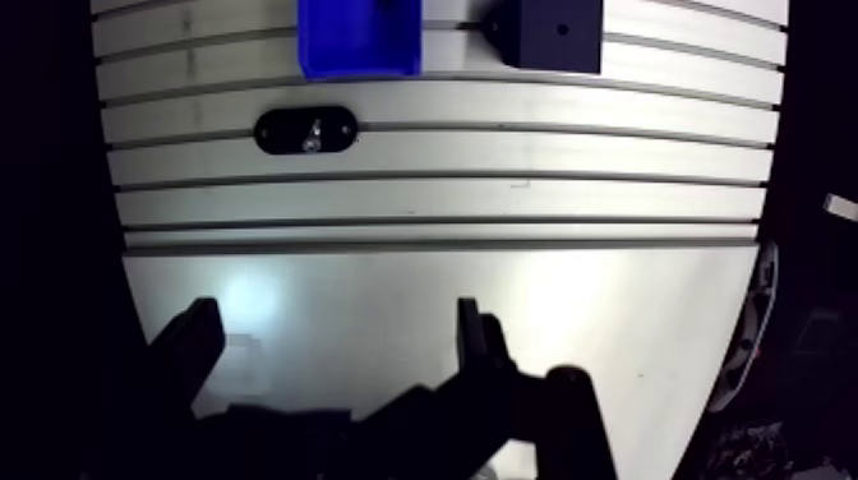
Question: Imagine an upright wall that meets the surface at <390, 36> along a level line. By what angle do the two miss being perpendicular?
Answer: 5°

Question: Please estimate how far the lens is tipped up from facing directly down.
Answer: 22°

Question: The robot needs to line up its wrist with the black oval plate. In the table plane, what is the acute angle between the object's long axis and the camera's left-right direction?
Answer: 1°

